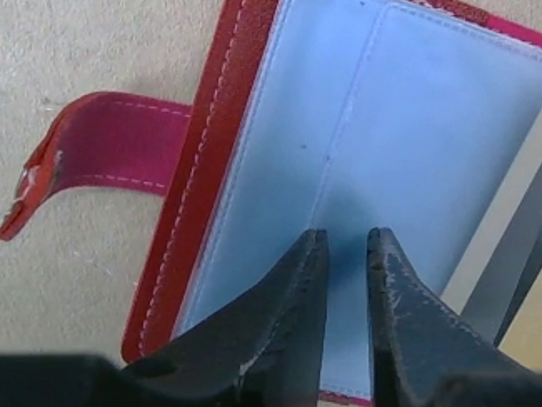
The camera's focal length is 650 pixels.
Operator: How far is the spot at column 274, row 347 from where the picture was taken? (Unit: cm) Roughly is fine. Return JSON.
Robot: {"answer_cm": 8}
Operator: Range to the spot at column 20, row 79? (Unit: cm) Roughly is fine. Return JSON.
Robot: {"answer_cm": 14}
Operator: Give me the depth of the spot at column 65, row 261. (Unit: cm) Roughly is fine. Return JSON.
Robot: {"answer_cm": 16}
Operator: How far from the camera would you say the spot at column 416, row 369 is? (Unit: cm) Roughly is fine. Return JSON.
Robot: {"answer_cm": 7}
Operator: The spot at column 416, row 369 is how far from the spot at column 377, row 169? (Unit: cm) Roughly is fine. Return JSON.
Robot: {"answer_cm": 8}
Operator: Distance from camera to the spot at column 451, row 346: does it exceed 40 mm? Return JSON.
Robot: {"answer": true}
